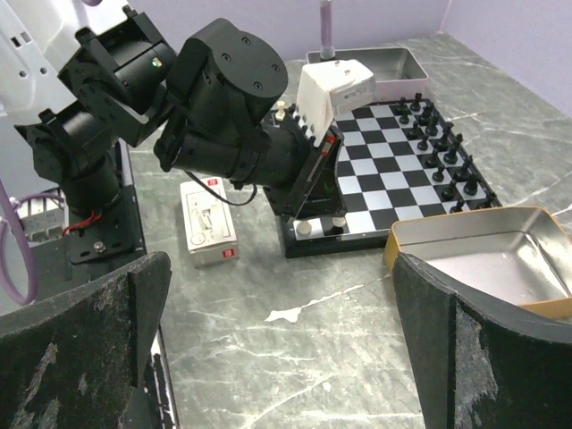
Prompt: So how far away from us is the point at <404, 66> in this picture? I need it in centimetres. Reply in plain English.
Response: Seen from the camera, the point at <404, 66> lies at a depth of 70.7 cm.

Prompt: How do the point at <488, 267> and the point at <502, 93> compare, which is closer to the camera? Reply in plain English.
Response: In this photo, of the point at <488, 267> and the point at <502, 93>, the one closer to the camera is the point at <488, 267>.

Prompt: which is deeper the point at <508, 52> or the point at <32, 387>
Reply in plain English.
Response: Of the point at <508, 52> and the point at <32, 387>, the camera is farther from the point at <508, 52>.

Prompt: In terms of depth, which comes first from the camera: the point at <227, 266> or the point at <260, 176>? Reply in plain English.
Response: In this photo, of the point at <227, 266> and the point at <260, 176>, the one closer to the camera is the point at <260, 176>.

